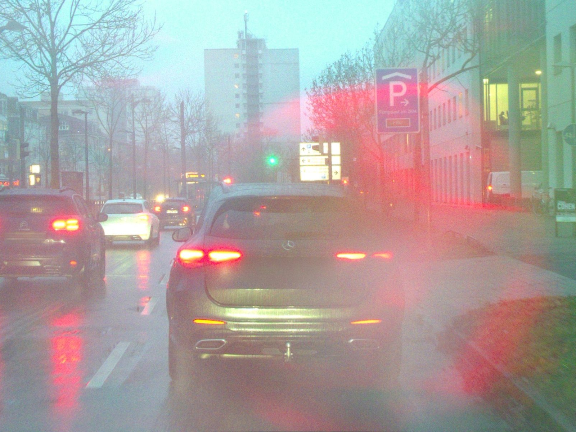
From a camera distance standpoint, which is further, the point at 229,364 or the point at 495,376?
the point at 495,376

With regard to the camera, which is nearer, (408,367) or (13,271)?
(408,367)

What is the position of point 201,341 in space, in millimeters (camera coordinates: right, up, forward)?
(-612, -889, 8773)

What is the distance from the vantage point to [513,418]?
8.45 m

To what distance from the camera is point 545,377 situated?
903cm

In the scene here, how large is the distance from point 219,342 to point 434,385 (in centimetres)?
156

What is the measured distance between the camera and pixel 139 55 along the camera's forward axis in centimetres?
4418

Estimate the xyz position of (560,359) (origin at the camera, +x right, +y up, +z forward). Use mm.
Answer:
(2091, -1095, 9444)

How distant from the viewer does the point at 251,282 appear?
8791mm

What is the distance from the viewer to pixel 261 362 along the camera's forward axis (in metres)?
8.75

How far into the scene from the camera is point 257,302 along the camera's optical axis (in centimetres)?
881

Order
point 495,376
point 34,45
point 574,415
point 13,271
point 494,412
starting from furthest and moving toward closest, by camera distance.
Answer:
point 34,45 > point 13,271 > point 495,376 > point 494,412 > point 574,415

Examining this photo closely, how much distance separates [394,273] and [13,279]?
438 inches

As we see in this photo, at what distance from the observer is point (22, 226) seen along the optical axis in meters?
18.8

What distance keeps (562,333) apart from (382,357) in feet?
8.70

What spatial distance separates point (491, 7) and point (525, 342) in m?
22.0

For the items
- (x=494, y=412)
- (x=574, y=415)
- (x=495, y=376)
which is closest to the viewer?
(x=574, y=415)

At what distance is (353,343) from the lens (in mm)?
8776

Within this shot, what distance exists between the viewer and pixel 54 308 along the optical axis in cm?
1867

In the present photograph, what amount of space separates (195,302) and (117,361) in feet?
2.25

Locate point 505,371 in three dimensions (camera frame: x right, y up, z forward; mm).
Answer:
(1700, -1210, 9622)

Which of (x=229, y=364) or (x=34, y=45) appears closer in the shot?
(x=229, y=364)

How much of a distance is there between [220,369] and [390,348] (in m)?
1.22
